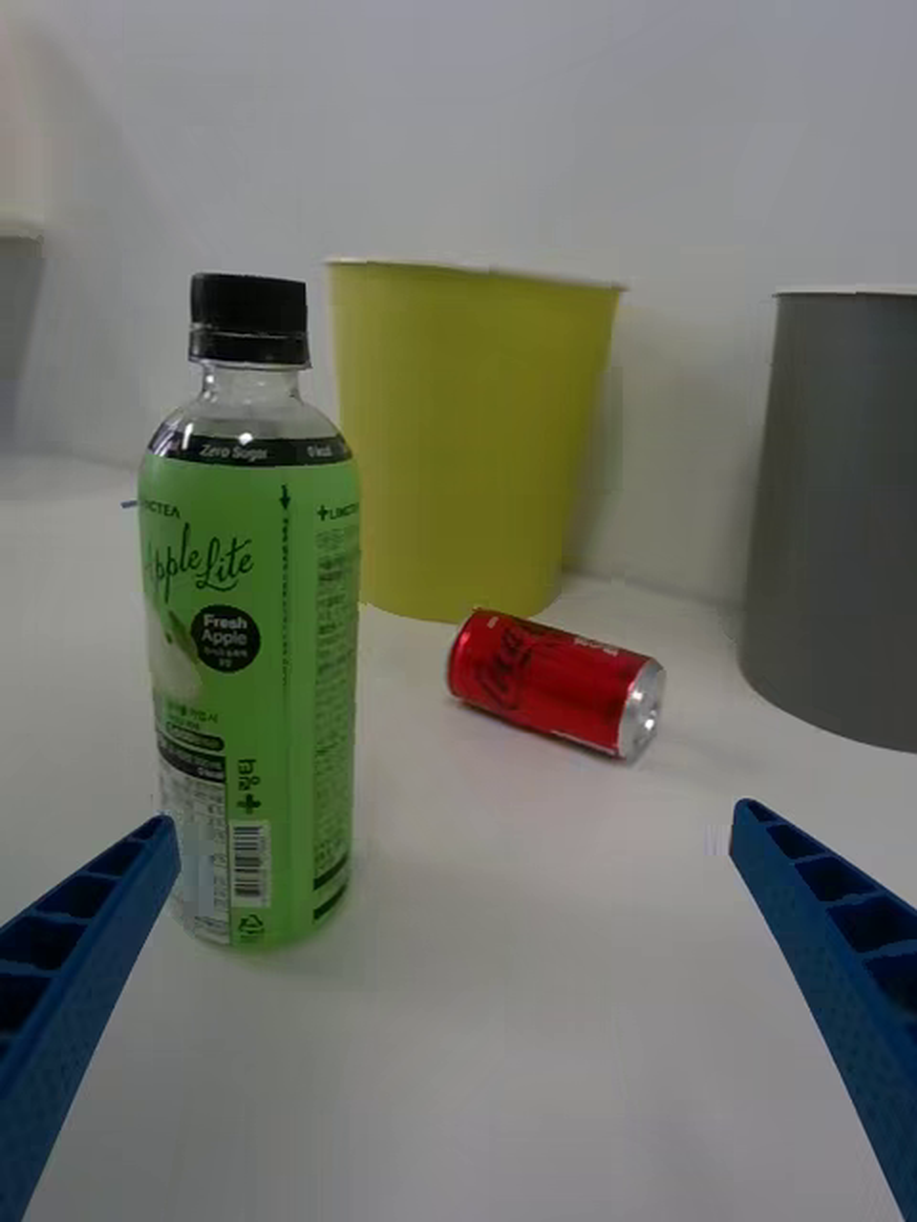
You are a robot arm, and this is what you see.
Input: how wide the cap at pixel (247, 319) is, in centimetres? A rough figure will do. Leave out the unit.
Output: 3
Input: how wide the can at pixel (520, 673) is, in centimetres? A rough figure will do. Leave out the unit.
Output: 5
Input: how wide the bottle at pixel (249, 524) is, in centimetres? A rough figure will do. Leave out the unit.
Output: 6
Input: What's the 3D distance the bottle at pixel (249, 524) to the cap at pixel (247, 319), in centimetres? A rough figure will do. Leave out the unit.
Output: 5
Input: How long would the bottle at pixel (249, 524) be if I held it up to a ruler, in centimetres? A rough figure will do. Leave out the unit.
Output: 21
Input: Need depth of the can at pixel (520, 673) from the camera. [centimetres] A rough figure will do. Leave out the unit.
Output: 38
